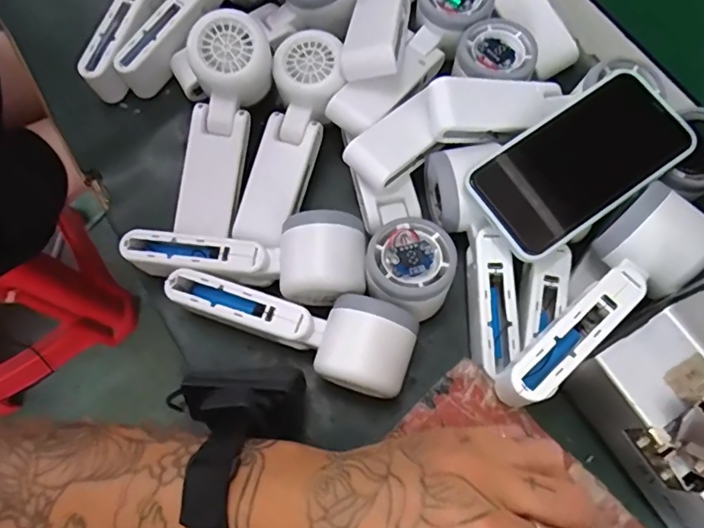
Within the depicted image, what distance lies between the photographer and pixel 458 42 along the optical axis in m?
0.407

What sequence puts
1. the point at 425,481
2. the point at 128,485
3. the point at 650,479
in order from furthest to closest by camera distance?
the point at 650,479
the point at 128,485
the point at 425,481

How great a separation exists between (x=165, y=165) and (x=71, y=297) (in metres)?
0.647

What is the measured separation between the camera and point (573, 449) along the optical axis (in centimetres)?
36.2

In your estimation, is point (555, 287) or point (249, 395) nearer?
point (249, 395)

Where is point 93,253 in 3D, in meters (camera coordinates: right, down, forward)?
(-0.485, -0.019, 1.021)

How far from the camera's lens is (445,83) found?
367 millimetres

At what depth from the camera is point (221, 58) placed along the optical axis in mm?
379

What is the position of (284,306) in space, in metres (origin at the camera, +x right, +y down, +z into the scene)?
(-0.044, 0.028, 0.357)

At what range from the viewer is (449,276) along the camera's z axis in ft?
1.142

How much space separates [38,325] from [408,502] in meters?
1.138

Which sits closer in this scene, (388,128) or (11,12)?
(388,128)

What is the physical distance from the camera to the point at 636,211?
1.069 feet

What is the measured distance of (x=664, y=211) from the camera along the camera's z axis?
321 mm

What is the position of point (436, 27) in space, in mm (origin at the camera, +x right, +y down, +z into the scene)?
(64, -178, 410)

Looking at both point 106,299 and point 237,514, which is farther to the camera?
point 106,299

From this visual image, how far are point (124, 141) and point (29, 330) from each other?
2.963 feet

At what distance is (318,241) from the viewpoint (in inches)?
13.91

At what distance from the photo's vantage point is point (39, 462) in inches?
11.35

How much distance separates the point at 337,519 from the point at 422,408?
0.098 meters

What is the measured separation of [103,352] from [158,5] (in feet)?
2.659

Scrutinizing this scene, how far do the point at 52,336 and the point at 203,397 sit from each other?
757 mm

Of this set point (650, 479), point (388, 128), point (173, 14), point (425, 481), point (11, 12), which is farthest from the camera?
point (11, 12)
